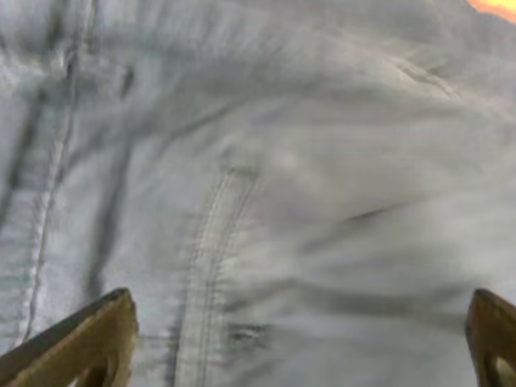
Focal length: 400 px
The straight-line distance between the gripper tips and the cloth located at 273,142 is 11.5 cm.
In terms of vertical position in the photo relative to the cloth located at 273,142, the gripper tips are further down.
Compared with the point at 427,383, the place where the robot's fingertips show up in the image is higher.
